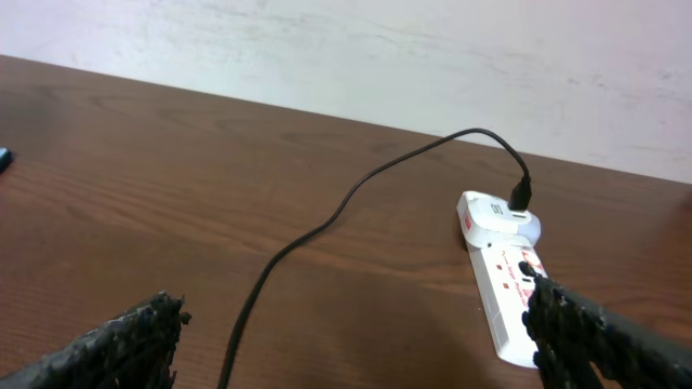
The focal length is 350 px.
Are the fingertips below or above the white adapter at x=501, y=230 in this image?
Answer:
In the image, the fingertips are below the white adapter at x=501, y=230.
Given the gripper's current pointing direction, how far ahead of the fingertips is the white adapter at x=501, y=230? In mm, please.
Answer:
The approach depth from the fingertips to the white adapter at x=501, y=230 is about 212 millimeters.
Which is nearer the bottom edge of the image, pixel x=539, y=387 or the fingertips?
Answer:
Pixel x=539, y=387 is nearer the bottom of the image than the fingertips.
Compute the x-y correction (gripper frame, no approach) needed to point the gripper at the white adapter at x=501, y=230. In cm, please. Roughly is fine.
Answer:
In the gripper's frame, pointing the fingers straight at the white adapter at x=501, y=230 calls for a shift of 15 centimeters to the right and 10 centimeters down.
